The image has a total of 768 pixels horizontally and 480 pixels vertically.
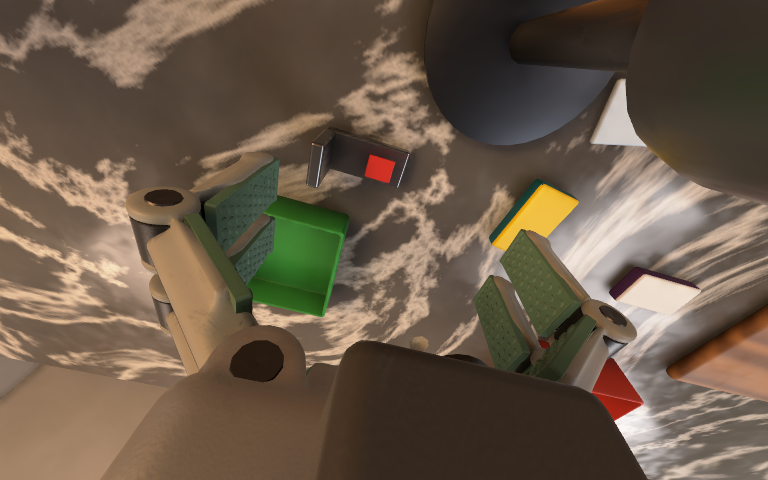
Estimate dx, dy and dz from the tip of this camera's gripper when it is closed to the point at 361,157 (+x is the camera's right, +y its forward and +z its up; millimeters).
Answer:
(-19, 56, 58)

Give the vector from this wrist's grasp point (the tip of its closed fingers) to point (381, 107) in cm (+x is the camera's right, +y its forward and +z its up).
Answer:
(-0.5, 4.5, 8.7)

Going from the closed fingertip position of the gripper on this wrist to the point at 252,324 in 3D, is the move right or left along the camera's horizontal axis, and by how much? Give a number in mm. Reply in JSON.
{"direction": "left", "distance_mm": 31}

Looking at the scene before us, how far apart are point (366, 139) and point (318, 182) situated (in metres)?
0.05

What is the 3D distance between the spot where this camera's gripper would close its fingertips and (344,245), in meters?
0.12

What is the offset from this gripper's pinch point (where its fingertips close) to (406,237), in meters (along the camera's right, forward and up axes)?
(0.016, 0.101, 0.002)

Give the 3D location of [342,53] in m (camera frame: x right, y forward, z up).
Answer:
(-0.025, 0.166, 0.113)

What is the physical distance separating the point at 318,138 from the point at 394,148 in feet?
0.18

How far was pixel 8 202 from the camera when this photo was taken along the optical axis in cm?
24.0

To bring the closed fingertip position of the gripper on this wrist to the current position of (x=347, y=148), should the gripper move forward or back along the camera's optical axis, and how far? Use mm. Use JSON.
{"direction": "forward", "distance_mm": 53}

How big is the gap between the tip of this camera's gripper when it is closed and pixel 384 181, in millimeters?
69

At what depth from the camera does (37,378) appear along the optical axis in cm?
161.3

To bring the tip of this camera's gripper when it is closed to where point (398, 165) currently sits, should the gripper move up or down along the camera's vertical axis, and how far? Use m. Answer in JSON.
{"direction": "up", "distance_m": 0.052}

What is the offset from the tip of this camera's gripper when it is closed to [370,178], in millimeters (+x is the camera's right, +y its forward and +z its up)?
(-13, 65, 45)

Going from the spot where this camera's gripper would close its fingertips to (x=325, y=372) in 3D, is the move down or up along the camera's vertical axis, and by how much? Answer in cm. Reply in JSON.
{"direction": "down", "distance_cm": 2.6}

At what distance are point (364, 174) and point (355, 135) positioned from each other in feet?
0.09

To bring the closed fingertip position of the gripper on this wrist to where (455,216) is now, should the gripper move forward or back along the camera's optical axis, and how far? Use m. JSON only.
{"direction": "forward", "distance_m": 0.087}

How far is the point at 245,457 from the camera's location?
0.04 m

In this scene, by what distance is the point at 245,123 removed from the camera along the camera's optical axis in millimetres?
192

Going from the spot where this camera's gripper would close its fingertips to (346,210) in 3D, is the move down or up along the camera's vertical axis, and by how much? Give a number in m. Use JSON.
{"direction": "up", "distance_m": 0.024}
